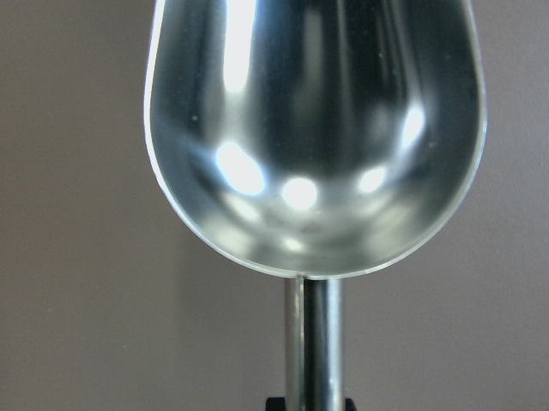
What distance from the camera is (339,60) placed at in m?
0.131

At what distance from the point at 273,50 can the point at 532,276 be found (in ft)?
0.727

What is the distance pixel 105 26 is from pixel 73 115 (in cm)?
5.8

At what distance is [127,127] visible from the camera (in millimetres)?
248

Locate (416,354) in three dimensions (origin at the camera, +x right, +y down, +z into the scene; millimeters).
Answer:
(90, 96, 253)

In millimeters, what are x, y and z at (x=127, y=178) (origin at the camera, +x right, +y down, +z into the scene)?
(-93, -16, 250)

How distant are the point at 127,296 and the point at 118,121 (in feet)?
0.368

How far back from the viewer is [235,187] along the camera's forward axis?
0.132 m

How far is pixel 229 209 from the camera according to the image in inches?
5.13

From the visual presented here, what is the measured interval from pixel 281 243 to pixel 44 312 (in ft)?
0.691

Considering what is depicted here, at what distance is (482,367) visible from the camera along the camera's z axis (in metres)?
0.253

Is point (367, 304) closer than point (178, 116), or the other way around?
point (178, 116)

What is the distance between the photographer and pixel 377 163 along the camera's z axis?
0.135m

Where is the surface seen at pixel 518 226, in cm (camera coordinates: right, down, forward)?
(15.1, 1.4, 24.6)

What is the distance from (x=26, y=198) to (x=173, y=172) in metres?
0.181

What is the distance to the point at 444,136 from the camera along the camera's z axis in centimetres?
13.6

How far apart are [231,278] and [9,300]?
14.7 cm

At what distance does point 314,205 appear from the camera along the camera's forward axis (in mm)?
134

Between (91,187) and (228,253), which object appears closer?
(228,253)

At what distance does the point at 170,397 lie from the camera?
261 millimetres

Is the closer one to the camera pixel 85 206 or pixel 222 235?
pixel 222 235
